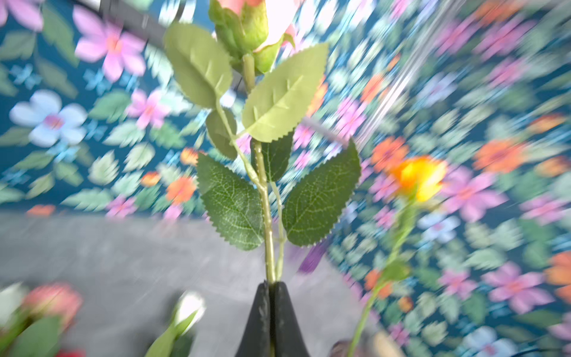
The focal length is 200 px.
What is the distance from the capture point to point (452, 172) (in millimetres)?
612

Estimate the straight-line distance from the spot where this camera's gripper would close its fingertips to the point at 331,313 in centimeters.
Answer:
60.2

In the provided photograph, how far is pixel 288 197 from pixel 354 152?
1.42 inches

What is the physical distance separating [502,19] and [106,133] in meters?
1.080

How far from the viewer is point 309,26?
0.479 m

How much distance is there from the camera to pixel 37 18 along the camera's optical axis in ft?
0.942

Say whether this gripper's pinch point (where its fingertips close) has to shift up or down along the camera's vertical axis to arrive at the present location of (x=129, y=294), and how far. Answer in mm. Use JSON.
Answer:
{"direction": "down", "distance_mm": 143}

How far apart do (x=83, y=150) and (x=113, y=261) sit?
0.701ft

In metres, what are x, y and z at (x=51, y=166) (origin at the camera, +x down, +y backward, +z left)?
(-0.027, -0.384, 0.430)

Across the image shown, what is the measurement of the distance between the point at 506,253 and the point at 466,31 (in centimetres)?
63.6

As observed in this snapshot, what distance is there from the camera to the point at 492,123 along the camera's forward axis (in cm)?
56.5

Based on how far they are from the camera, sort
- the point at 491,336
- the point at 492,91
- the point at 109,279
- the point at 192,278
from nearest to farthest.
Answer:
1. the point at 109,279
2. the point at 192,278
3. the point at 491,336
4. the point at 492,91

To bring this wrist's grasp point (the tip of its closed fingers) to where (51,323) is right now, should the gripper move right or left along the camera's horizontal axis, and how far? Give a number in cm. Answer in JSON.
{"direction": "left", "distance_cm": 27.1}

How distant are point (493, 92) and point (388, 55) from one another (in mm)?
305

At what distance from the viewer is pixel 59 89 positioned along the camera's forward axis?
0.337 m

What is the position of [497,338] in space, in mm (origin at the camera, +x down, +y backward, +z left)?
(374, -508, -571)

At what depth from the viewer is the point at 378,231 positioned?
0.744m

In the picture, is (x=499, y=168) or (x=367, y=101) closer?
(x=499, y=168)

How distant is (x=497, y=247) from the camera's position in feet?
1.730

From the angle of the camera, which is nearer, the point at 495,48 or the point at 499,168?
the point at 499,168

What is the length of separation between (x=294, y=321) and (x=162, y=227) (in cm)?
54.6

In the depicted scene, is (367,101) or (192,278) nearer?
(192,278)

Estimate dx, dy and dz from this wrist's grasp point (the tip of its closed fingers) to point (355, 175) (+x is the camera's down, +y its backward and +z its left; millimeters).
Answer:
(-53, 8, -36)

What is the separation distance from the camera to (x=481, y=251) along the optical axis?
1.796ft

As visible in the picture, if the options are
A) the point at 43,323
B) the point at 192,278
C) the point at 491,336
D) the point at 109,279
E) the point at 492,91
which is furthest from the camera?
the point at 492,91

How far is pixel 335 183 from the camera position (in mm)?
89

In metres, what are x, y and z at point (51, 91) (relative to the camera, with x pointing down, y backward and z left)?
(-0.140, -0.332, 0.372)
